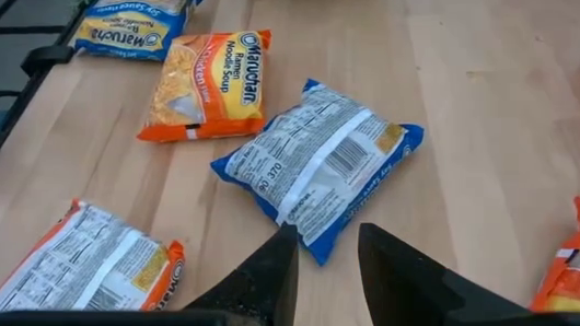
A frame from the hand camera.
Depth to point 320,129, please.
Close to 26.5 cm.
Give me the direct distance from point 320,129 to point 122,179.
It comes to 18.1 cm.
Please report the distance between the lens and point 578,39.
Maybe 37.0 cm.
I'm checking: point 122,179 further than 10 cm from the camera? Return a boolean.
True
